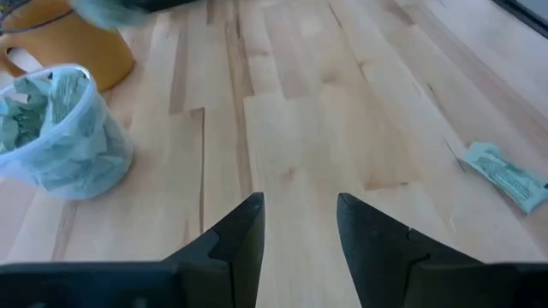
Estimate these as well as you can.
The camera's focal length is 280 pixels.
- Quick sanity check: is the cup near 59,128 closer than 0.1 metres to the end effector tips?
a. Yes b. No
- b.
